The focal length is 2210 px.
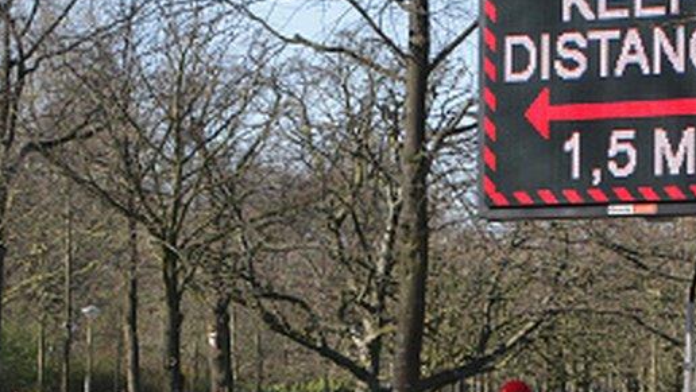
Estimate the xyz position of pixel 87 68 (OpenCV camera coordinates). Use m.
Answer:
(-3.17, -1.55, 26.70)

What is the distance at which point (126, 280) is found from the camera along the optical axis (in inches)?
2171

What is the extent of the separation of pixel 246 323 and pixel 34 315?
495 inches

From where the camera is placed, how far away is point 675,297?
90.3 ft

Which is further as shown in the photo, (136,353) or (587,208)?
(136,353)

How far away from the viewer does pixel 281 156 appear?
30.0 m

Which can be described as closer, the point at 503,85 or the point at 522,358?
the point at 503,85

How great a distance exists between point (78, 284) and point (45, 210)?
1851 cm

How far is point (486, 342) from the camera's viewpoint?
25.0 m

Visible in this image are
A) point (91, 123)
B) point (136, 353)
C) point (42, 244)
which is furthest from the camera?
point (136, 353)

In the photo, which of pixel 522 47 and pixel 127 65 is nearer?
pixel 522 47

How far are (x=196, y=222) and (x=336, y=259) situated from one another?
303cm

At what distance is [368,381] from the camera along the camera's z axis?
21.4 metres

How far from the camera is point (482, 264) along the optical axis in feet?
86.6

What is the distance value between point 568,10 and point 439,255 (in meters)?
15.5

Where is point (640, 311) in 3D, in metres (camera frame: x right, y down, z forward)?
(3.35, 1.33, 25.44)

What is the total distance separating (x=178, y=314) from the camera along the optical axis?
90.8ft

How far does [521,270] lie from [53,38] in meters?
6.41

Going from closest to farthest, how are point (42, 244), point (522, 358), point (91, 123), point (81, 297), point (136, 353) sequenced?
point (91, 123) < point (522, 358) < point (42, 244) < point (136, 353) < point (81, 297)

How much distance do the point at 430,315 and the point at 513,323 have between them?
180 inches

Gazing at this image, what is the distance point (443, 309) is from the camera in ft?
94.4

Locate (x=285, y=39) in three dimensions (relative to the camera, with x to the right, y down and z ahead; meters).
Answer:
(-0.49, -1.22, 17.27)

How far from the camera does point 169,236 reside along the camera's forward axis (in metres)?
26.5
